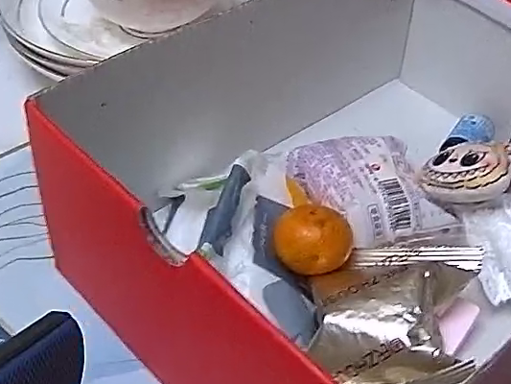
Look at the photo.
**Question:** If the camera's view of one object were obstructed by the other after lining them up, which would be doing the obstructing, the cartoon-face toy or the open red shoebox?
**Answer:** the open red shoebox

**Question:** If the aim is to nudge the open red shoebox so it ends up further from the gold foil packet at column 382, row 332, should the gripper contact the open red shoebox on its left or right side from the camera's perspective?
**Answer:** right

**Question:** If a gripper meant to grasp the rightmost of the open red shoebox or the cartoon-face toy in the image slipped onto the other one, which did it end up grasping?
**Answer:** the open red shoebox

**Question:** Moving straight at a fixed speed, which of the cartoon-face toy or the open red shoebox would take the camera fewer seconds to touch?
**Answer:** the open red shoebox

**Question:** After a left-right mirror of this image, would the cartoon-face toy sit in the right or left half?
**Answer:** left

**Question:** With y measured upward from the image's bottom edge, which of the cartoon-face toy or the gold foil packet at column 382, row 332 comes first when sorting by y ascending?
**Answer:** the gold foil packet

